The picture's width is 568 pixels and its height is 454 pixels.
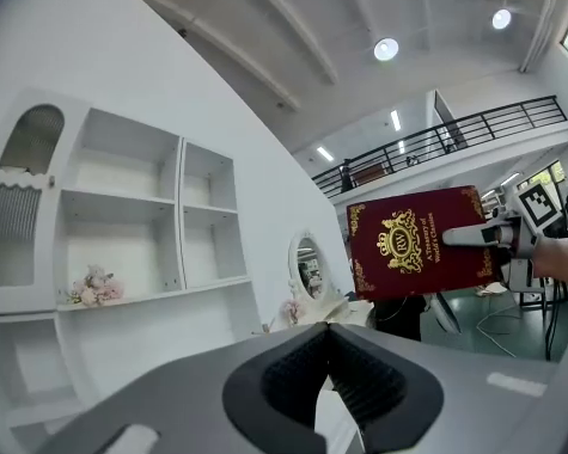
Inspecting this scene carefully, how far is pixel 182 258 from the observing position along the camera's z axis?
0.593 m

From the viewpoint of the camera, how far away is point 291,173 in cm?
190.6

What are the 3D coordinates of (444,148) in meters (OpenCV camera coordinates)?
(3.926, -2.140, 3.283)

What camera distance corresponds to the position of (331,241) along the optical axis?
7.178 ft

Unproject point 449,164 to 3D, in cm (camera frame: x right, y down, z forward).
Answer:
(383.5, -163.6, 309.7)

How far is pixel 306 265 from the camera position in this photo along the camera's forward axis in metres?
1.597

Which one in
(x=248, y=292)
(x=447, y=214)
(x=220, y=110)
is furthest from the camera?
(x=220, y=110)

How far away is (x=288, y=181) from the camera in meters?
1.819

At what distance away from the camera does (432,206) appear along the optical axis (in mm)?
210

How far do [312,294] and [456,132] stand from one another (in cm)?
557.0

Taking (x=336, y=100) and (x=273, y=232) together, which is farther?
(x=336, y=100)

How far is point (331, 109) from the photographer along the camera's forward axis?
4.762 meters

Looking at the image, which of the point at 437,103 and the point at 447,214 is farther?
the point at 437,103

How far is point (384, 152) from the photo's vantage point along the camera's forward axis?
4.184 m

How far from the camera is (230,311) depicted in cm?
87.4

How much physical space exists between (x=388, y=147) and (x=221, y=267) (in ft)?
16.726

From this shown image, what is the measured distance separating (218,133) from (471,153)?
5212 millimetres

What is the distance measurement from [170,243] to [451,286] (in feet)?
2.587

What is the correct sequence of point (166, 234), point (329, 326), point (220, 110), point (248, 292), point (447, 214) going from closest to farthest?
1. point (329, 326)
2. point (447, 214)
3. point (166, 234)
4. point (248, 292)
5. point (220, 110)

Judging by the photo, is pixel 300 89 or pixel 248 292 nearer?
pixel 248 292

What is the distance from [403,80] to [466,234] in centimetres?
607.8

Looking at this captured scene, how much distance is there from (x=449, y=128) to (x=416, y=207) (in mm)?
5840

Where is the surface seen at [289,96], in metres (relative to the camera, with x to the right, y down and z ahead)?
(0.020, -3.718, 4.610)
